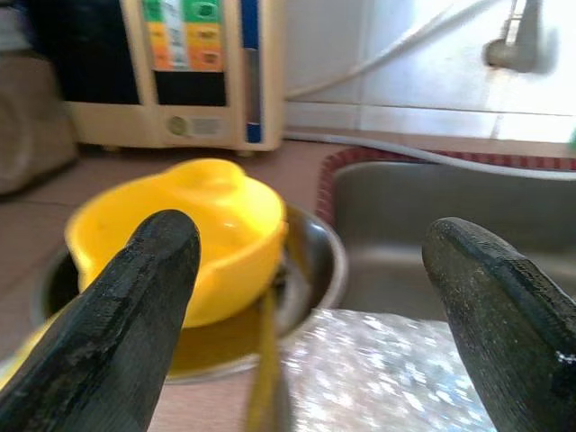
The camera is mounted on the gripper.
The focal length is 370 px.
Question: Between the steel bowl near (x=319, y=261) and the point at (x=409, y=126), how far is it, in centimetres? Reply in plain English.
Answer: Around 36.1 cm.

Question: Determine the distance from the point at (x=84, y=214) to the point at (x=133, y=299). (Unit: centimetres) Reply in plain English.
Answer: Somewhere around 15.2 cm.

Question: Work out how much farther the point at (x=21, y=24) lies from the camera than the point at (x=276, y=364) does. (Unit: centimetres) Reply in plain English.
Answer: My estimate is 16.1 cm.

Question: Estimate depth: the steel bowl near (x=319, y=261). (Unit: centimetres) Reply in plain English.
Answer: About 21.7 cm.

Question: Which is the more faraway one, the point at (x=133, y=299) or the point at (x=281, y=107)? Reply in plain English.
Answer: The farther one is the point at (x=281, y=107).

Question: If I'm looking through this camera, how far away is the point at (x=84, y=214), in centimetres? Reply in plain English.
Answer: Somewhere near 19.1 cm.

Question: camera to the point at (x=139, y=285) distance pls
(Unit: centimetres) Reply in plain English.
Answer: The depth is 6.7 cm.

Question: What depth does the camera see the point at (x=409, y=126) at, in centimetres? Reply in plain English.
Answer: It's 50.7 cm away.

